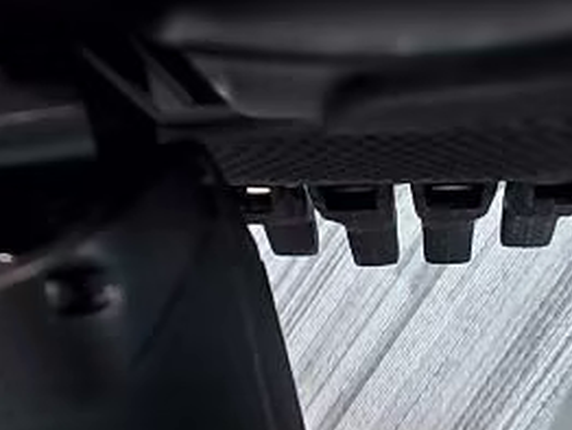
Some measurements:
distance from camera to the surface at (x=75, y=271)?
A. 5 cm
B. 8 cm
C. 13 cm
A
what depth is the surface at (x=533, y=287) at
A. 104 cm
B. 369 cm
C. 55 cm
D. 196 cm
C
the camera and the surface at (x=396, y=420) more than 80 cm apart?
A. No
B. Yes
A
